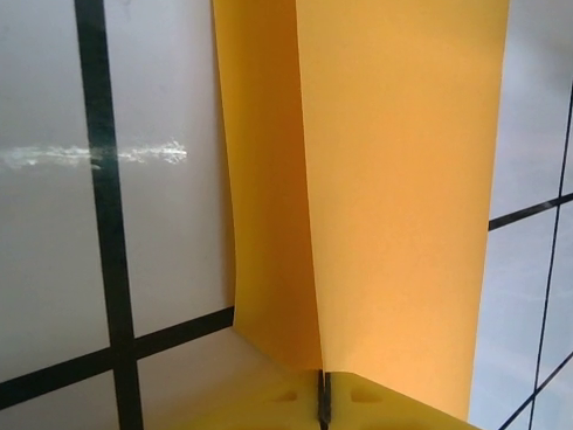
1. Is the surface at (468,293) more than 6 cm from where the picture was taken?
yes
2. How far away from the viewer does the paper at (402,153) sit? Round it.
11 cm
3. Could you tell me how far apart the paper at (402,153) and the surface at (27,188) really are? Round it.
8 cm
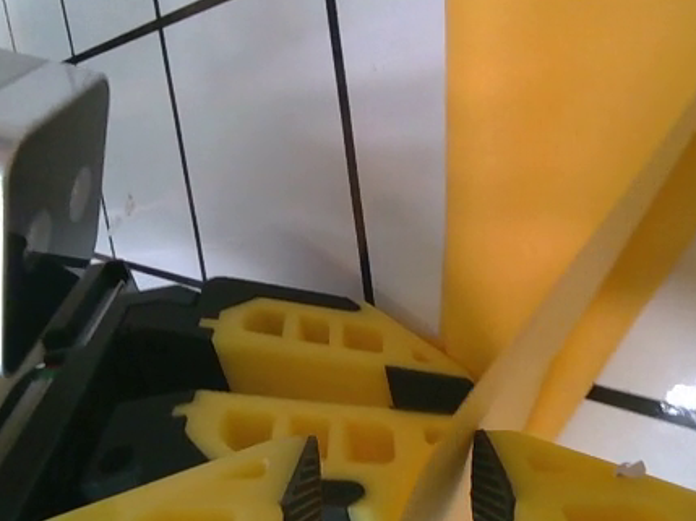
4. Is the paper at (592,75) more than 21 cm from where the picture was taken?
no
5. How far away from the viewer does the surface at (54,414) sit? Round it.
12 cm
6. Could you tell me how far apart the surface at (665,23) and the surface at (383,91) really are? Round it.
7 cm
